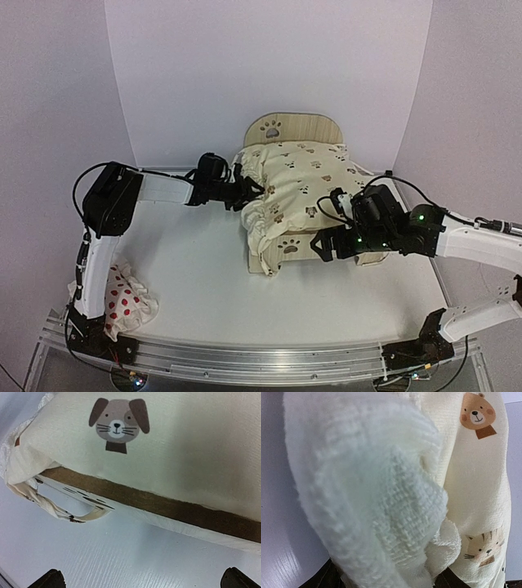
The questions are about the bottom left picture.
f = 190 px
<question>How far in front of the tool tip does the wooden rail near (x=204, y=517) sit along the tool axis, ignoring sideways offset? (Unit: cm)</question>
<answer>About 2 centimeters.</answer>
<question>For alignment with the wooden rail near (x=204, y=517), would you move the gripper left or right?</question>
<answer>Hmm, right.</answer>
